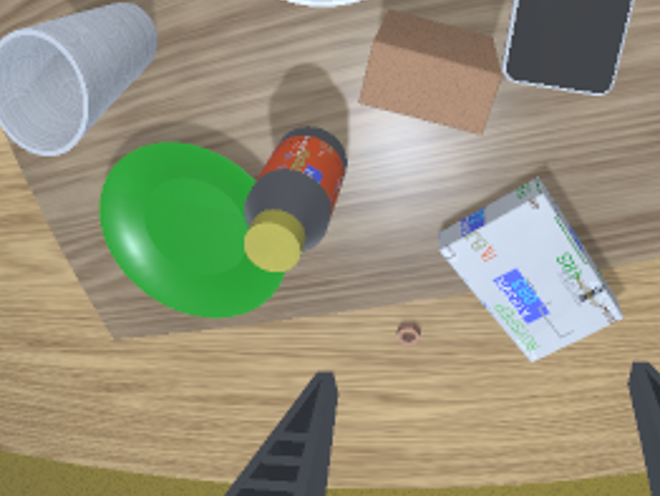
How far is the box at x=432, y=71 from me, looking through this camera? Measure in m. 0.271 metres from the camera.
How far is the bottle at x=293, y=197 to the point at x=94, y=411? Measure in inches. 16.4 inches or so.
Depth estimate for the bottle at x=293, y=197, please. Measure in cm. It's roughly 31.8 centimetres from the lens.
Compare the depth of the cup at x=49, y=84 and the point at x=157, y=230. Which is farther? The point at x=157, y=230, I'd say.
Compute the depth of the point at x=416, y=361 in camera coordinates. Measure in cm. About 47.9 centimetres.
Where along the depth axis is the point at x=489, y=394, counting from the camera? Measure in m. It's roughly 0.489 metres from the lens.
